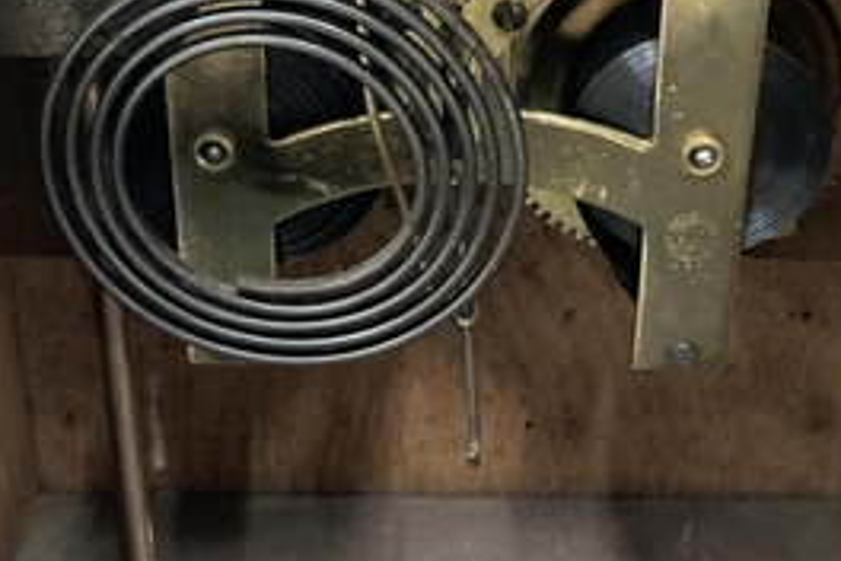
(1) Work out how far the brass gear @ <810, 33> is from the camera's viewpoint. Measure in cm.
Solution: 42
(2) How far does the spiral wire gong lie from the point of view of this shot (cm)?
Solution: 35
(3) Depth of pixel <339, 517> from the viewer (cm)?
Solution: 50
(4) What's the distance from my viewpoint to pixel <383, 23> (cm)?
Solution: 35
